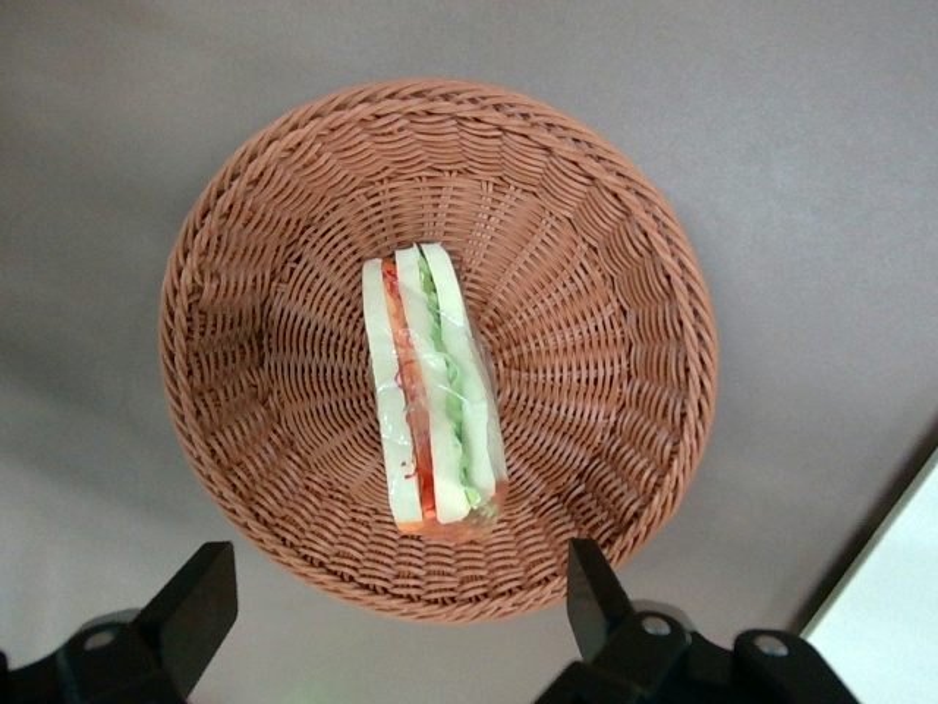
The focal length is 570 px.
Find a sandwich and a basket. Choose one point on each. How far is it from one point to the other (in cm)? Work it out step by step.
Sandwich: at (431, 398), depth ≈ 25.1 cm
Basket: at (616, 277), depth ≈ 30.9 cm
Difference in the image plane ≈ 11.4 cm
Depth difference = 30.9 − 25.1 = 5.8 cm
Distance = √(difference in the image plane² + depth difference²) = √(11.4² + 5.8²) = 12.8 cm
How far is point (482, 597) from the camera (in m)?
0.331
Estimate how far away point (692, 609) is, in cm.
38.0
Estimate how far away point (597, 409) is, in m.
0.332
